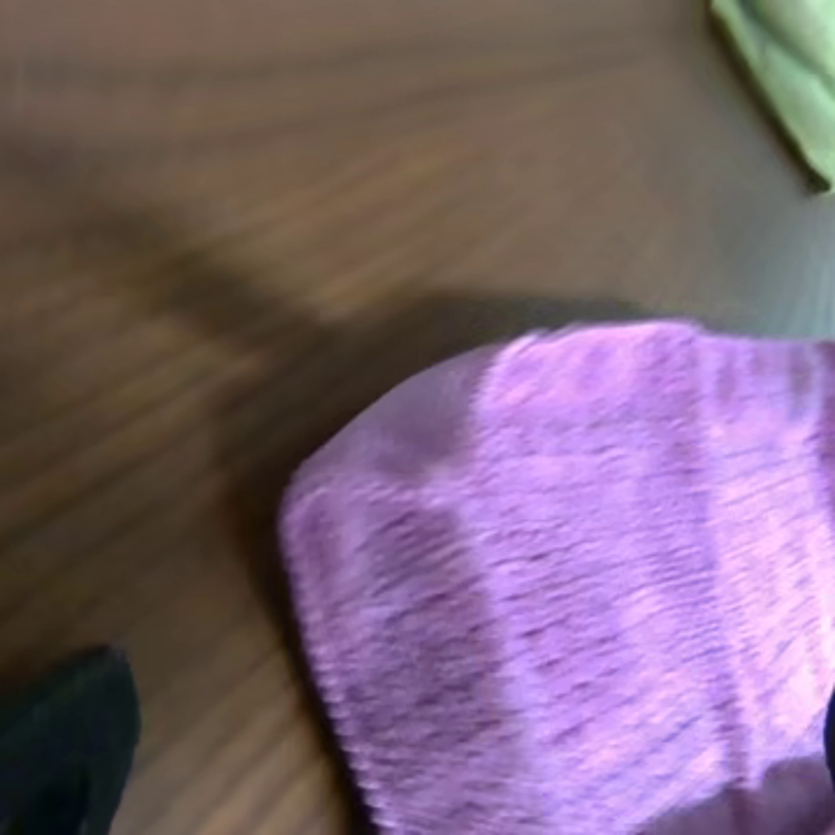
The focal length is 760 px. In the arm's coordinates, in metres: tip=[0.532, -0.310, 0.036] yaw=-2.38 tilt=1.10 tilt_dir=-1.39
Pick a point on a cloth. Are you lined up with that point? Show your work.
Cloth: at (574, 543)
Where the gripper would land if it went straight down: (280, 691)
Offset right in the picture ≈ 0.076 m
Offset up in the picture ≈ 0.036 m
Picture right, in the arm's axes = (cos(yaw), sin(yaw)) = (cos(-2.38), sin(-2.38)) = (-0.724, -0.690)
Picture up, in the arm's axes = (-sin(yaw), cos(yaw)) = (0.690, -0.724)
Move = offset right · picture right + offset up · picture up = 0.076 · (-0.724, -0.690) + 0.036 · (0.690, -0.724) = (-0.030, -0.079) m
New position = tip + move = (0.532, -0.310) + (-0.030, -0.079) = (0.502, -0.389) m
Length of the move = √((-0.030)² + (-0.079)²) = 0.085 m
Lined up (within 0.02 m)? 0.085 ≥ 0.02, so no
